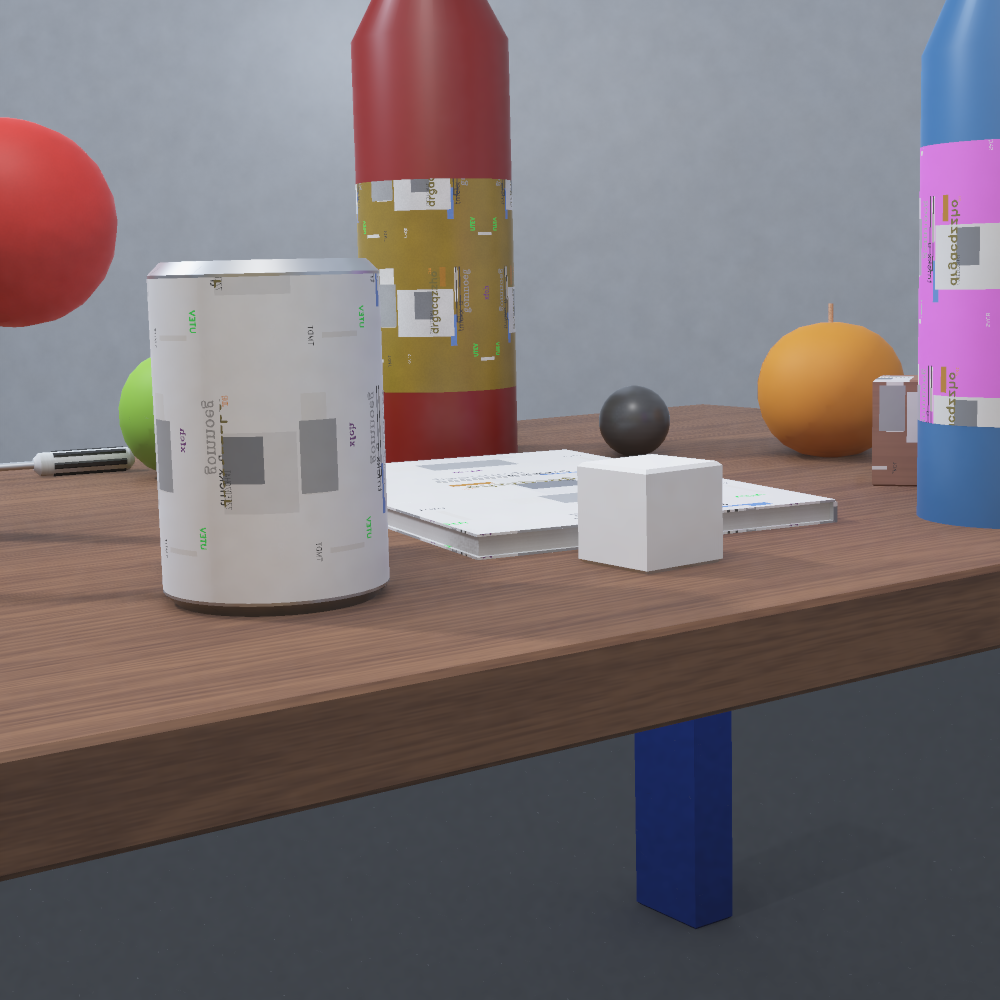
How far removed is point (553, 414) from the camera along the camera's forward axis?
4.075 meters

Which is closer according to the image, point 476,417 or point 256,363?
point 256,363

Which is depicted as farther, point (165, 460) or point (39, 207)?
point (39, 207)

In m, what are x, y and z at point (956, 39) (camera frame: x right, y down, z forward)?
(0.176, -0.177, 0.636)

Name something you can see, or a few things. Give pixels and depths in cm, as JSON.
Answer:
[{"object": "cube", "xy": [650, 513], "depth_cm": 56.6}, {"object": "screwdriver", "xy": [77, 461], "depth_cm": 90.1}]

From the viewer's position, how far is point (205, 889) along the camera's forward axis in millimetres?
2273

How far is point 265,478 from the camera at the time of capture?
505mm

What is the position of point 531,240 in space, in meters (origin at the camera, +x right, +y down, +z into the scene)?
(0.077, -0.631, 4.020)

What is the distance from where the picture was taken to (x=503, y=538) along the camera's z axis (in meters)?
0.612

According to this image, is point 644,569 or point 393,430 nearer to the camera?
point 644,569

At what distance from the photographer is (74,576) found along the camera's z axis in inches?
23.36

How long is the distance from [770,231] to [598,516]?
3509mm

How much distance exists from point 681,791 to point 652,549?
156.7 cm

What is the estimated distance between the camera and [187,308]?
0.503 meters

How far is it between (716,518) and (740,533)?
2.76 inches

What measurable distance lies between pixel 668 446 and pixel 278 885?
1.478 metres

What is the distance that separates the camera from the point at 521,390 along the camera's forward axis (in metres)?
4.073

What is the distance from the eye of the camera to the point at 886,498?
2.426ft
